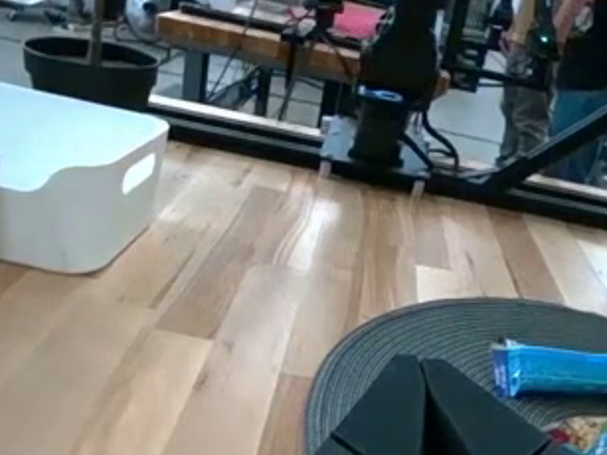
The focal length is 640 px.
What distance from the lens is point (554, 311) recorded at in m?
0.500

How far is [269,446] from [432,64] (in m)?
0.467

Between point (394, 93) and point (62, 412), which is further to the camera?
point (394, 93)

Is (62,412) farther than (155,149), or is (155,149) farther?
(155,149)

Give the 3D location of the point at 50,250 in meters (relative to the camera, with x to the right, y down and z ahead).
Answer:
(-0.163, 0.016, 0.434)

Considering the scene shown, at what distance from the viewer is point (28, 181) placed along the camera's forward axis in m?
0.548

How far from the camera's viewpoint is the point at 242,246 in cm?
53.5

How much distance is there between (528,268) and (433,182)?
0.190 metres

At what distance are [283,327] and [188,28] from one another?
1.613m

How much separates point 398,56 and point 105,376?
45.4 centimetres

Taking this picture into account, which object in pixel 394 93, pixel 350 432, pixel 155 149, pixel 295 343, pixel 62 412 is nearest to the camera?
pixel 350 432

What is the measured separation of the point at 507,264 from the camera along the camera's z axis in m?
0.594

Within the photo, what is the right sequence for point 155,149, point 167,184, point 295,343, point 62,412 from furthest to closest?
1. point 167,184
2. point 155,149
3. point 295,343
4. point 62,412

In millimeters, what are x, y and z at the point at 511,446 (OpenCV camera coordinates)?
(23, 25, 68)

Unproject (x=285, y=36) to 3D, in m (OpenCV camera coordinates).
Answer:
(-0.043, -0.527, 1.844)

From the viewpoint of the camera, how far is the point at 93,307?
1.363 feet

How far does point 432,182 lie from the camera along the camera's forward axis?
0.747 meters

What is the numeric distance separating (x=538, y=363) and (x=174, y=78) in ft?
6.715

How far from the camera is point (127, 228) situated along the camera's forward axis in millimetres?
482

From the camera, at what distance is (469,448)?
6.9cm

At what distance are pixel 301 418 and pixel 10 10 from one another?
463.2cm

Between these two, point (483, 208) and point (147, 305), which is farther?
point (483, 208)

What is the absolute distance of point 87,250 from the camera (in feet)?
1.448
